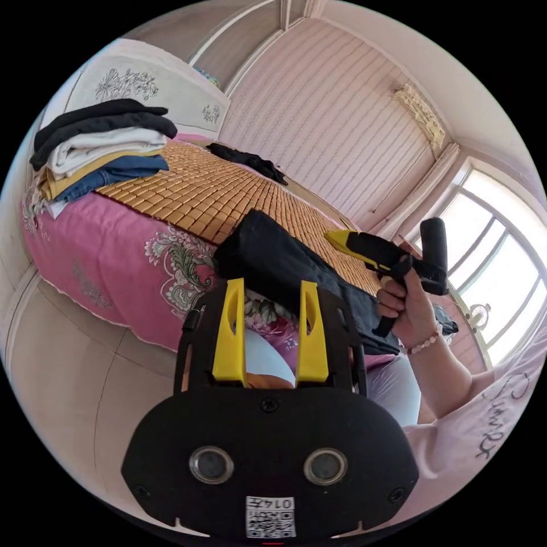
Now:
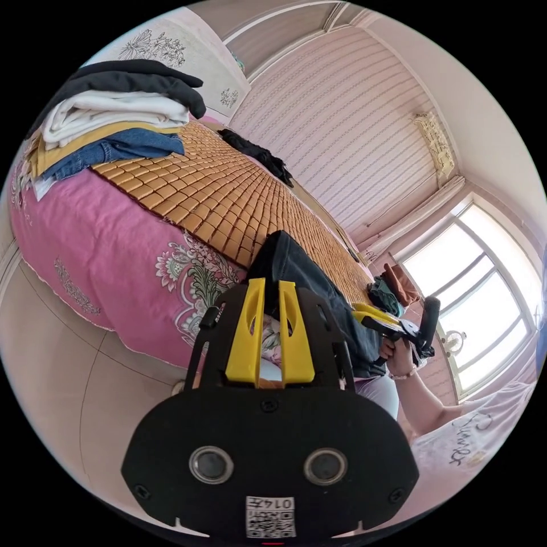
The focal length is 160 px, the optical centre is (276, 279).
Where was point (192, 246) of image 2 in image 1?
[174, 233]
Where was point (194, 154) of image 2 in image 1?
[180, 169]
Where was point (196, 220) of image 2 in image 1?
[179, 215]
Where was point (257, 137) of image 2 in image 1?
[248, 145]
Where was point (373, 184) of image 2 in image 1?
[369, 168]
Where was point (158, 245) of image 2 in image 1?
[146, 234]
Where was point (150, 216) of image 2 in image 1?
[142, 217]
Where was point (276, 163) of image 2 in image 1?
[266, 165]
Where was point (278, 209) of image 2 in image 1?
[265, 203]
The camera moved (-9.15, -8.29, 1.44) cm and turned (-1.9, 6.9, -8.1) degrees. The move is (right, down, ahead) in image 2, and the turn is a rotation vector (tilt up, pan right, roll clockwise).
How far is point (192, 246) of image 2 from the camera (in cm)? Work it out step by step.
Same point in image 1: (174, 233)
Lens distortion: too large to triangulate
Depth ≈ 24.8 cm
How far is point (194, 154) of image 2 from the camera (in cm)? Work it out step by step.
Same point in image 1: (180, 169)
Lens distortion: too large to triangulate
Depth ≈ 44.6 cm
